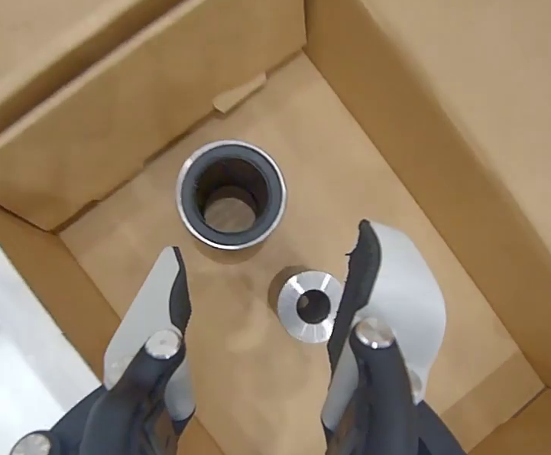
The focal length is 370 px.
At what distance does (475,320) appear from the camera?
0.248 meters

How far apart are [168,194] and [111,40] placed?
9.0 cm

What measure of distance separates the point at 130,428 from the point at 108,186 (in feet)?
0.601

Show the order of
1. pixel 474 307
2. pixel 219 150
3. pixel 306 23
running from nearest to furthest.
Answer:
1. pixel 219 150
2. pixel 306 23
3. pixel 474 307

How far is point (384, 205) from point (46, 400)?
0.255m

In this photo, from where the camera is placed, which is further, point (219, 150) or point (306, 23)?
point (306, 23)

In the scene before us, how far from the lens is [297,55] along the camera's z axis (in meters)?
0.246

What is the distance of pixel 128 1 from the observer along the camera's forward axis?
0.570 ft

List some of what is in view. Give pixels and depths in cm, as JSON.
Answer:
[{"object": "small silver bushing", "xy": [312, 305], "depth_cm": 19.1}, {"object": "larger dark sleeve", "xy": [231, 195], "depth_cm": 23.2}]

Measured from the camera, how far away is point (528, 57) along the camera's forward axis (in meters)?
0.162

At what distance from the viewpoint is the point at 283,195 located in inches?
6.73

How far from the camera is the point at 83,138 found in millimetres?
188

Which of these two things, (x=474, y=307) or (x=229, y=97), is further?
(x=474, y=307)

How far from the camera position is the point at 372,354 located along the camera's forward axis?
0.081 meters

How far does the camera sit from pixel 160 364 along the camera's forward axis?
3.16 inches

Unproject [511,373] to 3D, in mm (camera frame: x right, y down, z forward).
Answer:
(163, 100, 248)

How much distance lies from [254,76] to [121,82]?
84mm

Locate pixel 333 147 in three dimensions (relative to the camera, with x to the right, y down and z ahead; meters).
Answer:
(0.037, -0.053, 0.246)
